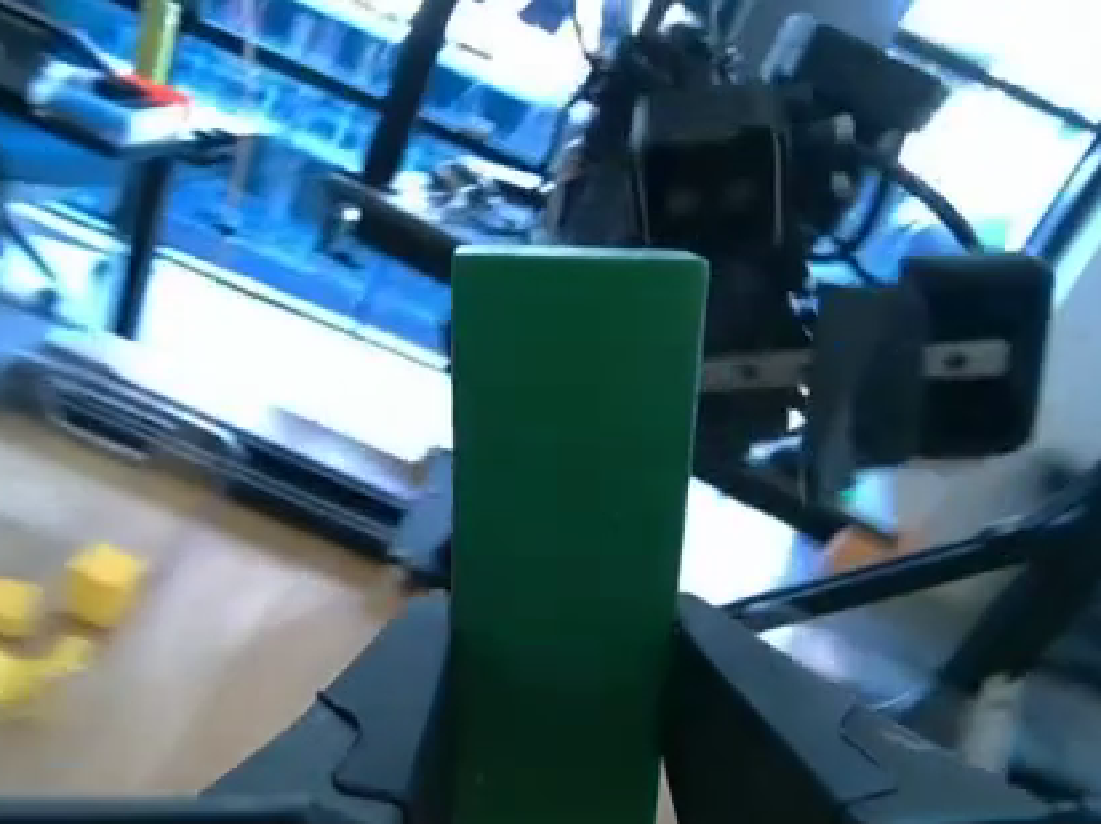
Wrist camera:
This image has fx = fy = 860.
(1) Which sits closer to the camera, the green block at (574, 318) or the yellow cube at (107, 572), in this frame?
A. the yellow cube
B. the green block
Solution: B
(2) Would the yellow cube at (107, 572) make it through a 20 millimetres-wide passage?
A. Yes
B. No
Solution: B
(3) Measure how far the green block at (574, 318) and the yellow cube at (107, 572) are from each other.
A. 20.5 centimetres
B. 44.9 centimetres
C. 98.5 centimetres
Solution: B
